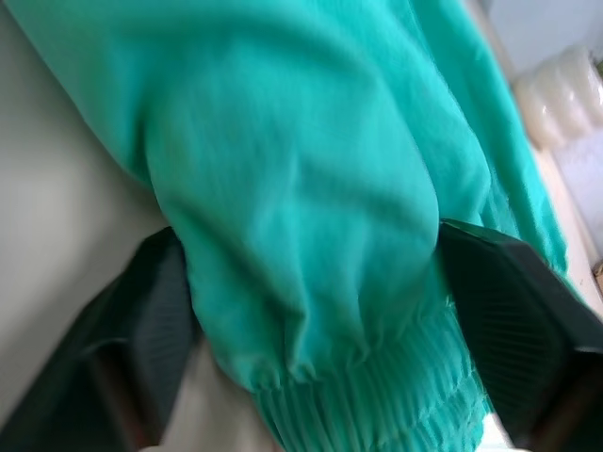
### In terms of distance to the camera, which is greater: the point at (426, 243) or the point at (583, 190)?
The point at (583, 190)

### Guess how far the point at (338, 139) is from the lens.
Approx. 77 mm

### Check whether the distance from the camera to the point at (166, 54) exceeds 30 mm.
Yes

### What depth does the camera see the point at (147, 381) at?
Approx. 63 mm

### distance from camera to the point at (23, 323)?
Approx. 66 mm

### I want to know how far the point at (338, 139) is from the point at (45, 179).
Approx. 61 mm

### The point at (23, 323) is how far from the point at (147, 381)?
Approx. 26 mm

